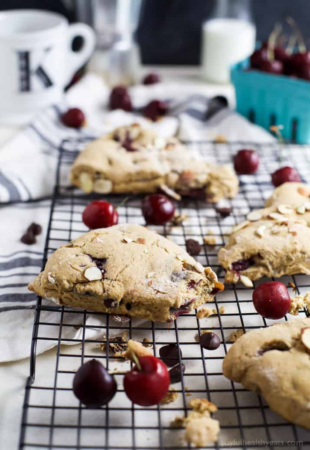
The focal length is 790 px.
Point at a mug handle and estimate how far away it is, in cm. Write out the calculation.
Location: (83, 51)
Opposite edges: (67, 83), (85, 24)
Apparent span = sqrt((85 - 67)**2 + (83 - 24)**2) = 62 px
Actual span ~ 5.7 cm
Distance = focal length * actual span / apparent span = 790 * 5.7 / 62 = 72.6 cm
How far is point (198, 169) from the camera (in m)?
0.569
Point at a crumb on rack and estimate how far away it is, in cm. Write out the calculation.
Location: (199, 423)
Opposite edges: (197, 398), (200, 446)
Apparent span = sqrt((200 - 197)**2 + (446 - 398)**2) = 48 px
Actual span ~ 2.3 cm
Distance = focal length * actual span / apparent span = 790 * 2.3 / 48 = 37.9 cm
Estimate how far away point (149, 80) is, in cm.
78.8
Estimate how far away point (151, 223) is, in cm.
53.4
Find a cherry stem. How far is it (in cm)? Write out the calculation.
Location: (279, 138)
Opposite edges: (276, 125), (280, 163)
Apparent span = sqrt((280 - 276)**2 + (163 - 125)**2) = 38 px
Actual span ~ 3.0 cm
Distance = focal length * actual span / apparent span = 790 * 3.0 / 38 = 62.4 cm
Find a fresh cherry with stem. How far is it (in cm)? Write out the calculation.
Location: (146, 381)
Opposite edges: (141, 405), (153, 356)
Apparent span = sqrt((153 - 141)**2 + (405 - 356)**2) = 50 px
Actual span ~ 2.5 cm
Distance = focal length * actual span / apparent span = 790 * 2.5 / 50 = 39.5 cm
